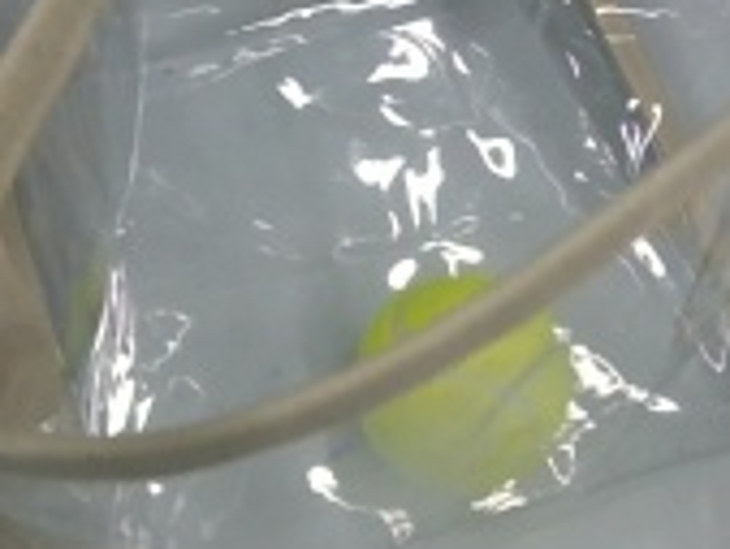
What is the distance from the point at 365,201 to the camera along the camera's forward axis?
359mm

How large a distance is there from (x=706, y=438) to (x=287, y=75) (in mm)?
207

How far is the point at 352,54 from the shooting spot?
0.377 m

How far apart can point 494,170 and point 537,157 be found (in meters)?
0.018

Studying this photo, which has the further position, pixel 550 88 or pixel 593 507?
pixel 550 88

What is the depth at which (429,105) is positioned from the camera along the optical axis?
1.225 ft

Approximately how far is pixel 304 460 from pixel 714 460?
14.5cm

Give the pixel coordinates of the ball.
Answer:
(468, 378)

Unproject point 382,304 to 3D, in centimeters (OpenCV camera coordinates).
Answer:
(0.6, 1.2, 34.4)

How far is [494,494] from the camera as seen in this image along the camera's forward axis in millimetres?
322

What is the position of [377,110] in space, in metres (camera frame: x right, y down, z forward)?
(0.005, -0.063, 0.372)

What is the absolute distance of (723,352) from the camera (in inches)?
13.45

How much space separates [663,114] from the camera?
37.4cm

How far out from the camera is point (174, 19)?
1.231 ft

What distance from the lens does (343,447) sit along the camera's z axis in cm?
32.5

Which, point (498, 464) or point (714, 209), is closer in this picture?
point (498, 464)

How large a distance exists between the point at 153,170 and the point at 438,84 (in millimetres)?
115
